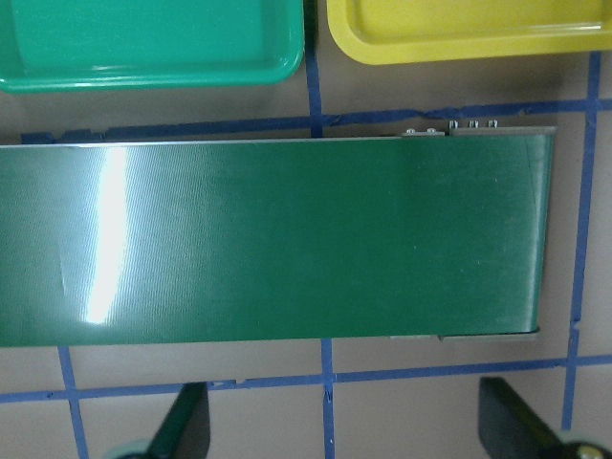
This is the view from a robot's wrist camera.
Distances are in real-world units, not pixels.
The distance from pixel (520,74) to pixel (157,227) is 32 cm.
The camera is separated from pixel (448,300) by 34 cm.
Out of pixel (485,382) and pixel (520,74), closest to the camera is pixel (485,382).
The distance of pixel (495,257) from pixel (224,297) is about 21 cm.
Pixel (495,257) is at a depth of 33 cm.
